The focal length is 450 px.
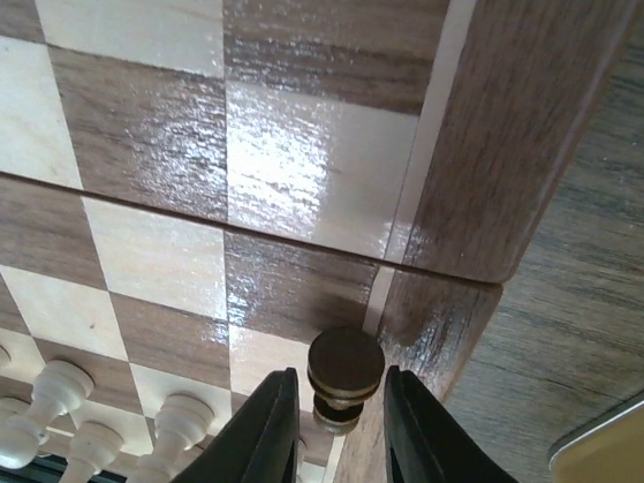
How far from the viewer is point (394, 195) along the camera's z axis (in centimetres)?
7.6

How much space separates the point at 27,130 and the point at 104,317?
5.2cm

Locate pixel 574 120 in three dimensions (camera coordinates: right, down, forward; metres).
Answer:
(0.036, -0.017, 0.062)

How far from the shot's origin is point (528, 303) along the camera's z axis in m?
0.12

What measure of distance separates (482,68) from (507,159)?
0.048 feet

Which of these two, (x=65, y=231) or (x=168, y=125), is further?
(x=65, y=231)

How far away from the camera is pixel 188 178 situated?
0.273 feet

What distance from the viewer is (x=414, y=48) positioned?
6.1 centimetres

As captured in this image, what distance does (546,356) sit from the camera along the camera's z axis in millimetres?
126

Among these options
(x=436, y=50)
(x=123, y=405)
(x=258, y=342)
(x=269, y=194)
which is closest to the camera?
(x=436, y=50)

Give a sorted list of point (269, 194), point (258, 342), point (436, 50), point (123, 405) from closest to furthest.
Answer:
point (436, 50)
point (269, 194)
point (258, 342)
point (123, 405)

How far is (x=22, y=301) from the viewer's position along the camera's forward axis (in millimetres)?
121

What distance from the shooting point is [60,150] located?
3.38 inches

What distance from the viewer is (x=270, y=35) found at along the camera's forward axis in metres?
0.06

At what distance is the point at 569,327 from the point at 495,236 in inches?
2.36

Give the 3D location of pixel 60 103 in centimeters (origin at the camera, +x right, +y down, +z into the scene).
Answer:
(-4.6, -2.4, 7.9)

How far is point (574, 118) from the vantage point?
61mm

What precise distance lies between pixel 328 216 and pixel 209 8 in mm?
38

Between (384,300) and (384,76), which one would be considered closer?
(384,76)

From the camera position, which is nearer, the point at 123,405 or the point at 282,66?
the point at 282,66

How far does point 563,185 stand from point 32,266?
12.5cm

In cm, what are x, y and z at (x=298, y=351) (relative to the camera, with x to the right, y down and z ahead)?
(-0.5, 2.6, 10.8)

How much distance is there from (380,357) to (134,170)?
0.06m
